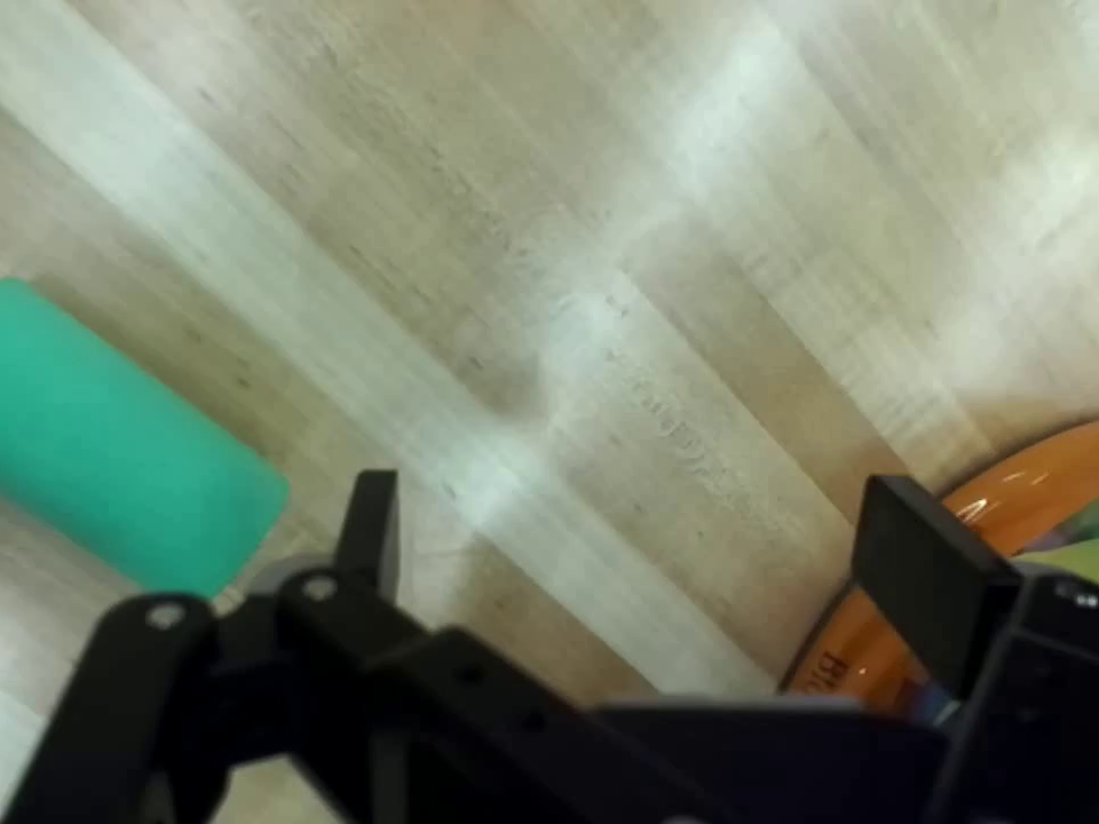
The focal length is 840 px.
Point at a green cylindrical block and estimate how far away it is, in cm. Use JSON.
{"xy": [20, 396], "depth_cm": 16.4}
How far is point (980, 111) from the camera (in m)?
0.255
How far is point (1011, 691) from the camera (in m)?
0.088
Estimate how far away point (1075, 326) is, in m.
0.279
